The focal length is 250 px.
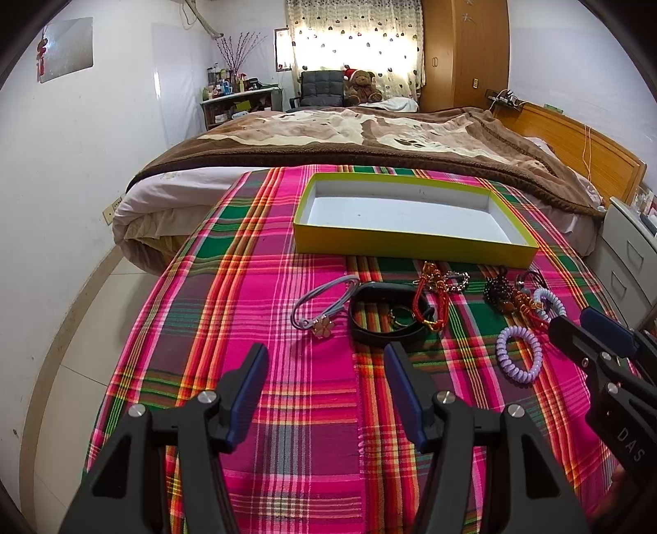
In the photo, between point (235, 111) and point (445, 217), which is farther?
point (235, 111)

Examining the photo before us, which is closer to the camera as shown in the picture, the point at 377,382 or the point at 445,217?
the point at 377,382

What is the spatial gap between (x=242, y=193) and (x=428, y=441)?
15.49 inches

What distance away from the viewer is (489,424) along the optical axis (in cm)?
6.2

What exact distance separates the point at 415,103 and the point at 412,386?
8.676 ft

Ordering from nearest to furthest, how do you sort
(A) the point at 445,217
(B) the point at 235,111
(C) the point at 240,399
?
(C) the point at 240,399 < (A) the point at 445,217 < (B) the point at 235,111

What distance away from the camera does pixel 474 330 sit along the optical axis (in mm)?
182

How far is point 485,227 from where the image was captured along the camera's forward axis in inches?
11.50

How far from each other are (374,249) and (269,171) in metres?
0.300

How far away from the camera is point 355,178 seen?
13.27 inches

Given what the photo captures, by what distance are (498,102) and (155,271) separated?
2.406m

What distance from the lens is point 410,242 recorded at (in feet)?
0.751

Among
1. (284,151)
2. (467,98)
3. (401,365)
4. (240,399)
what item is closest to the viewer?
(240,399)

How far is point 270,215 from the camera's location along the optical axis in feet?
1.031

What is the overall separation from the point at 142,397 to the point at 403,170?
49.8 cm

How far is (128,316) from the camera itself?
0.835 meters

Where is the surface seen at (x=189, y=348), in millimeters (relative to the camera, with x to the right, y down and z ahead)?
(-106, 52, 174)

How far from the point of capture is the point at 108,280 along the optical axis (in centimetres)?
99.0

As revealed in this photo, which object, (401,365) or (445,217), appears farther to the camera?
(445,217)

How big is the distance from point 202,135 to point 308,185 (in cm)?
78.6

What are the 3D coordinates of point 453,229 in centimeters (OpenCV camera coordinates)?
(16.1, -6.7, 28.4)

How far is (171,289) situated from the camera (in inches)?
8.59

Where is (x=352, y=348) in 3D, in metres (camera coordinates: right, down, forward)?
(0.020, 0.047, 0.177)
